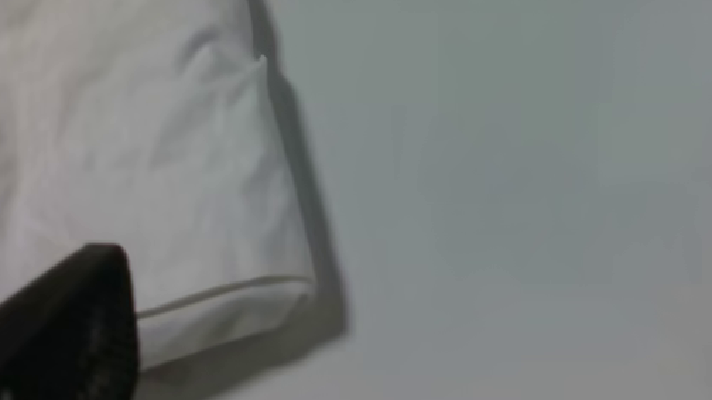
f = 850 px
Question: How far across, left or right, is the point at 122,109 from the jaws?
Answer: Left by 15.2 cm

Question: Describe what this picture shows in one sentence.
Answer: A piece of white fabric lies on a plain pale grey surface, with a dark gripper part showing at the lower left edge.

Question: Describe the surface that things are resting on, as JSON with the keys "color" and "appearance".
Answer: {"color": "pale grey", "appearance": "plain and smooth"}

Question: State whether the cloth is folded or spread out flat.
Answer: Folded

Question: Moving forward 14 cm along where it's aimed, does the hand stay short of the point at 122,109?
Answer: Yes

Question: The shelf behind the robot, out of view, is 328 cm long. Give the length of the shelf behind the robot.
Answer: 328 cm

